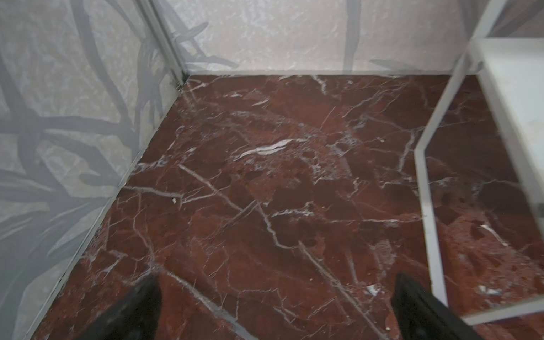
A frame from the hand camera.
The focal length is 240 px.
Measure the straight-line distance from the point at [529, 191] to the point at [118, 260]. Use cm. Just the number. 40.8
Camera-to-point at [529, 191] range (cm)? Just the number. 14.1
The point at [387, 90] — depth (cm)? Just the number. 42.2
What depth would a depth sensor at the camera report for the point at [207, 260] (cm)? Just the number. 30.6
Tell me if the point at [118, 260] is beyond 10 centimeters from the camera. yes
